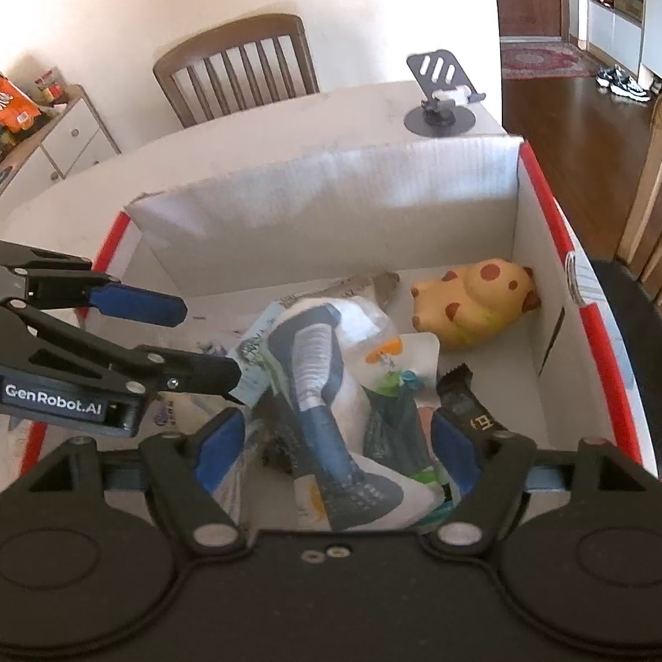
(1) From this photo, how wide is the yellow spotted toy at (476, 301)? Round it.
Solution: Somewhere near 2in.
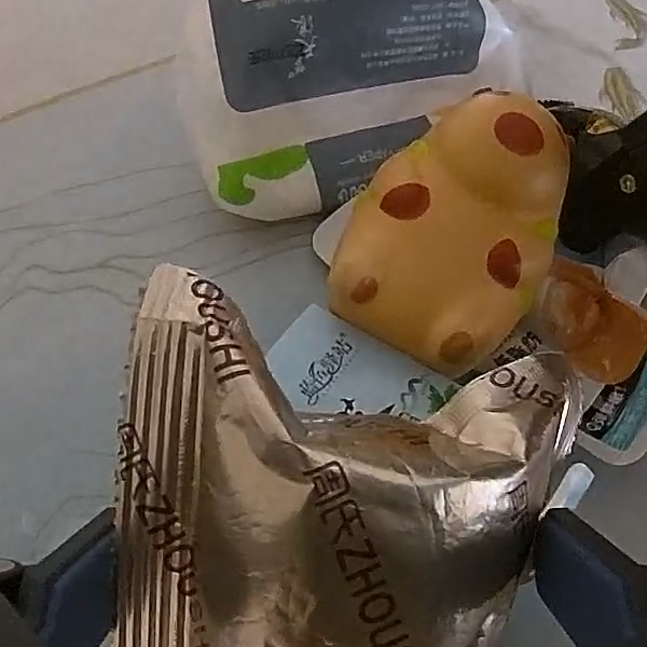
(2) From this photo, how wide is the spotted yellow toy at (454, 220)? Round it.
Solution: Somewhere near 2in.
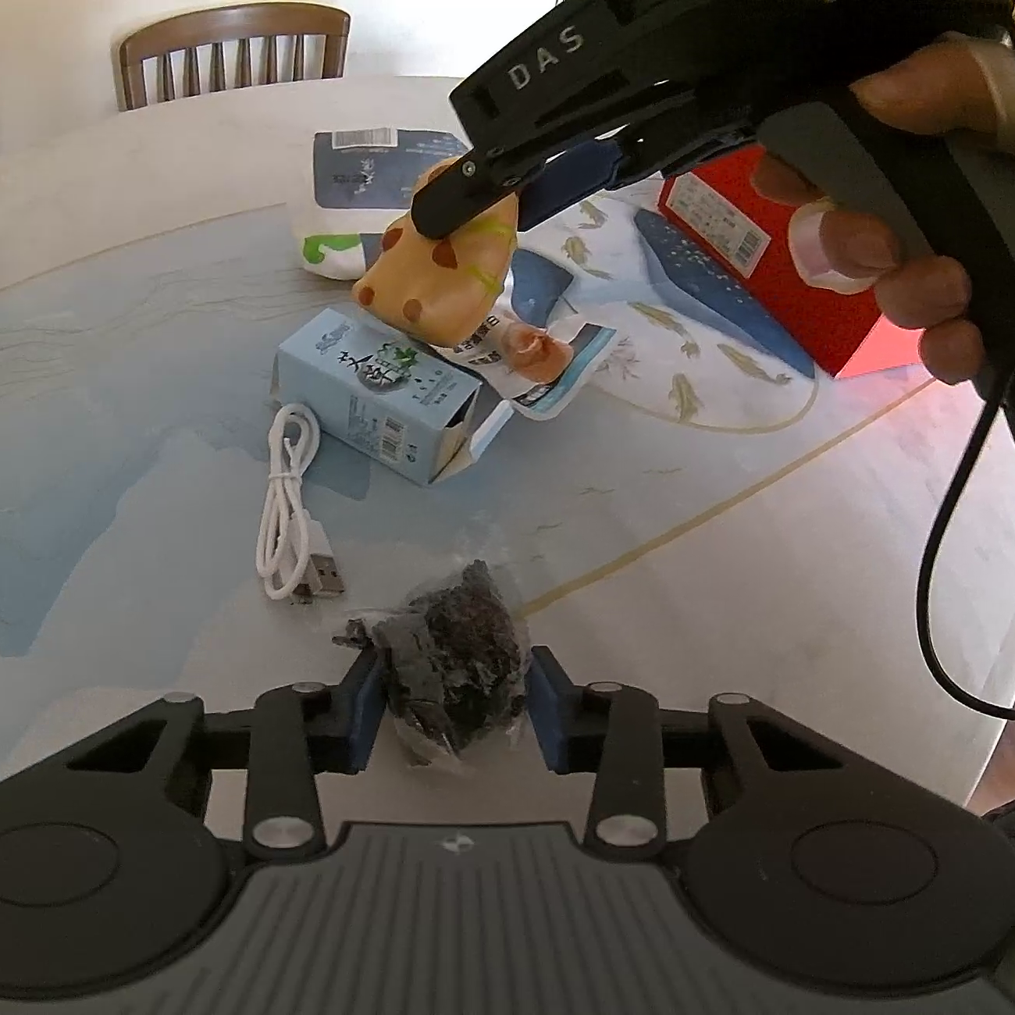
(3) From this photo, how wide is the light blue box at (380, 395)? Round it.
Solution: Somewhere near 2in.
